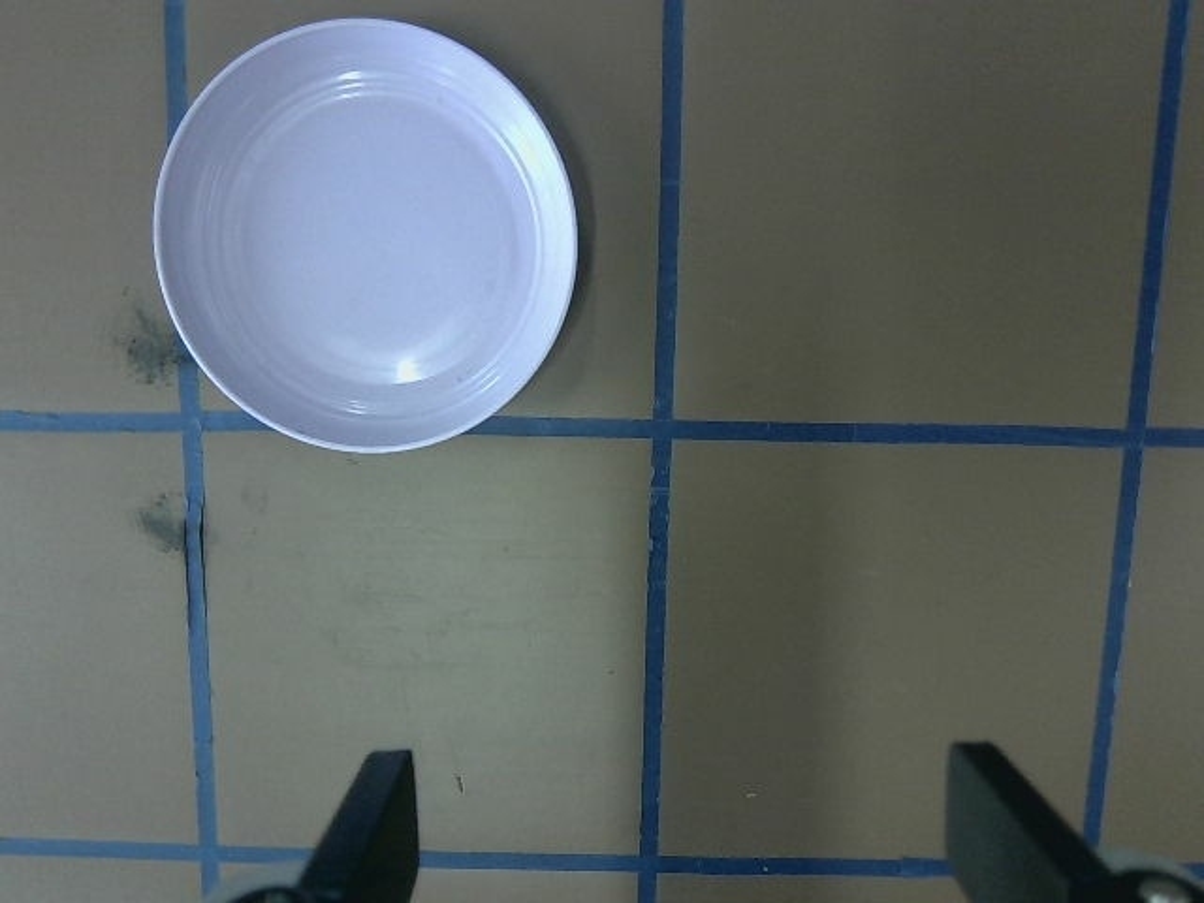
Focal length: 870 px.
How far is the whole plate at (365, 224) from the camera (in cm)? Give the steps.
True span ≈ 19.6 cm
Edges: (155, 235), (574, 235)
Apparent span = 574 − 155 = 419 px
Depth = focal length × true span / apparent span = 870 × 19.6 / 419 = 40.7 cm
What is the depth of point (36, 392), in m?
0.440
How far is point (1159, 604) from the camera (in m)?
0.451
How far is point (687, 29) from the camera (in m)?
0.415
